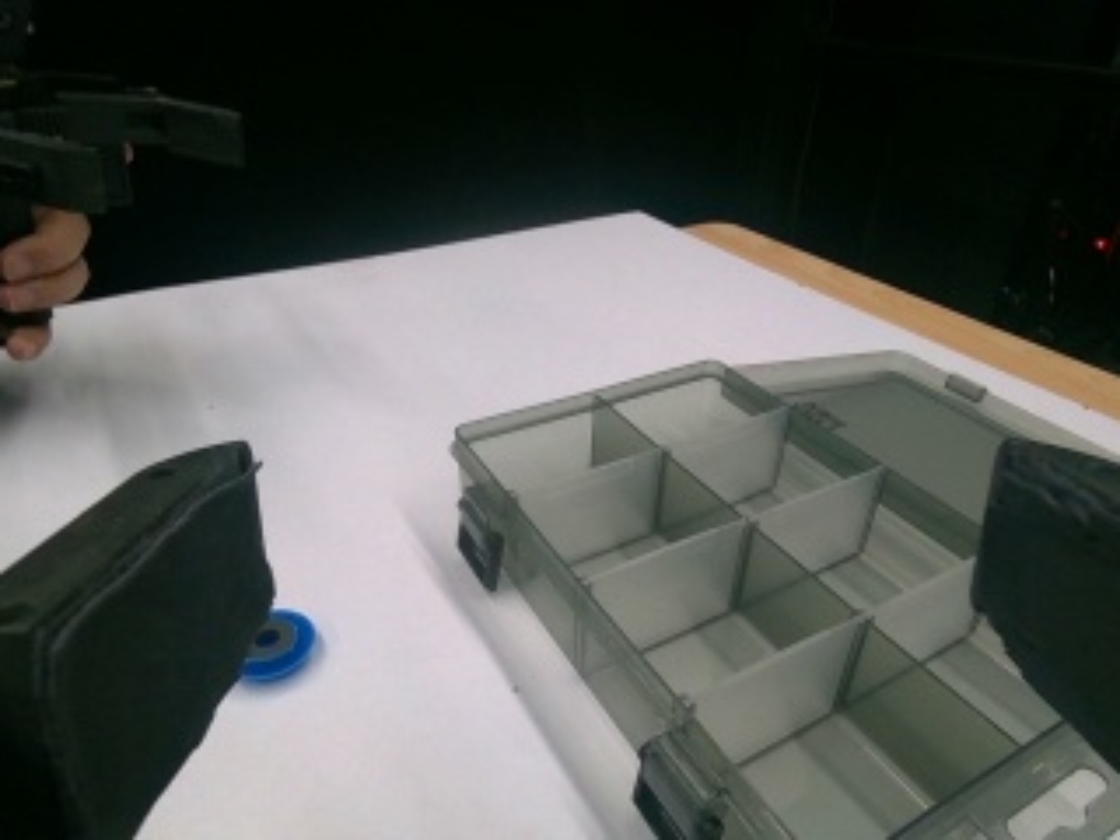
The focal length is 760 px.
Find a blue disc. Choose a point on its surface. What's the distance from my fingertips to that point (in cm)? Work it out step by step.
Where the fingertips would meet: at (611, 464), depth ≈ 11.2 cm
Blue disc: at (288, 635), depth ≈ 24.7 cm
Ahead = object depth - fingertip depth = 24.7 - 11.2 = 13.5 cm
Right of the fingertips ≈ -9.5 cm
Down from the fingertips ≈ 6.4 cm
Total distance = √(ahead² + right² + down²) = √(13.5² + (-9.5)² + 6.4²) = 17.7 cm
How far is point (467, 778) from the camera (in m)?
0.215
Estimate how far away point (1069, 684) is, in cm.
7.5
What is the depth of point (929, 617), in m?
0.234
